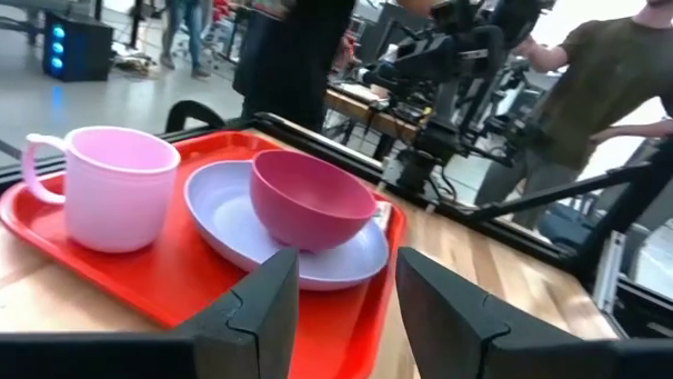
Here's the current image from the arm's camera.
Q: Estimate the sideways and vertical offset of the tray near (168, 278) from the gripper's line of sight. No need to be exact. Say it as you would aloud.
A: One hundred forty-four millimetres left; one hundred fourteen millimetres down
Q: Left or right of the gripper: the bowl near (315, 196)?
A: Left
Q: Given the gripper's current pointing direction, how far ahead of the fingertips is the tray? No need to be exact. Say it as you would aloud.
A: One hundred seventy-seven millimetres
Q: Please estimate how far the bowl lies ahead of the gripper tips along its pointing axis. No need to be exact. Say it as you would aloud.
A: Three hundred forty-nine millimetres
